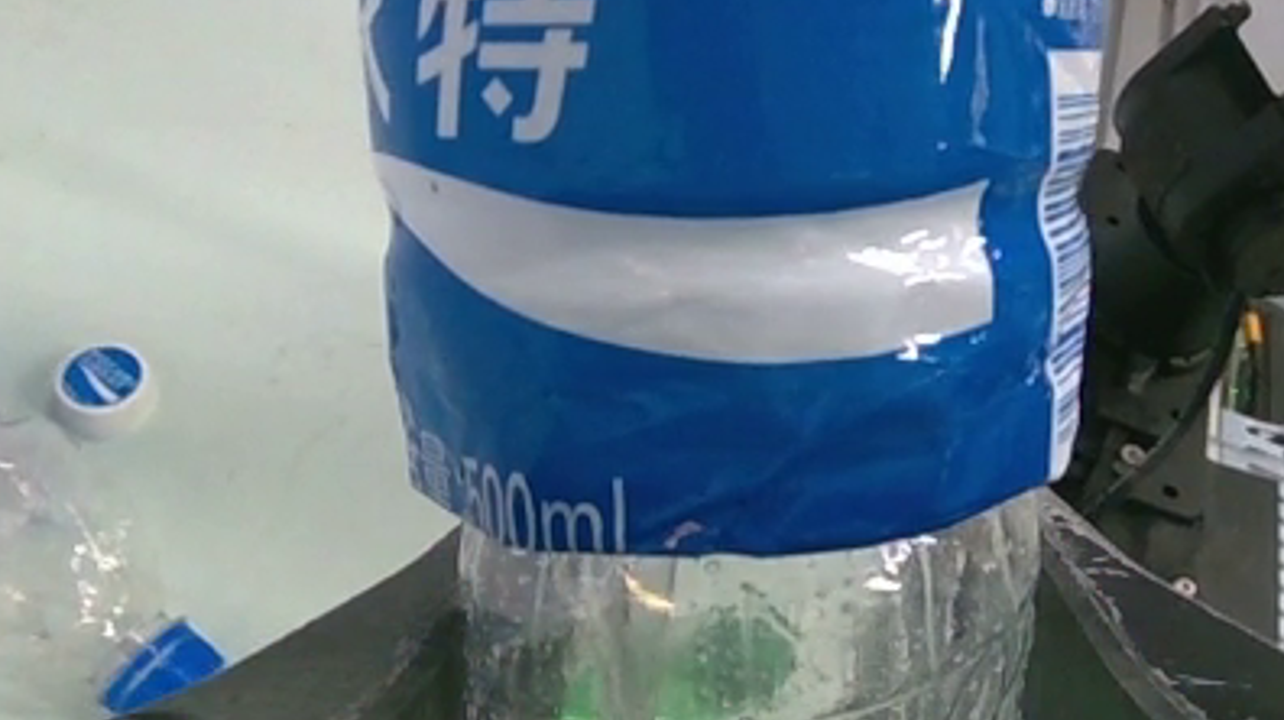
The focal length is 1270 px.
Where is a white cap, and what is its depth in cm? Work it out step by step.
Position in the image: (105, 394)
Edges: (103, 345), (103, 436)
Apparent span = 436 - 345 = 91 px
Physical span: about 3.2 cm
Distance = focal length * physical span / apparent span = 1270 * 3.2 / 91 = 44.7 cm
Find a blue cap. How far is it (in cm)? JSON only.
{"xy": [176, 656], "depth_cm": 36.7}
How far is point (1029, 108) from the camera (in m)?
0.09
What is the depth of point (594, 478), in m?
0.08
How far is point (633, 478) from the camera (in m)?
0.08
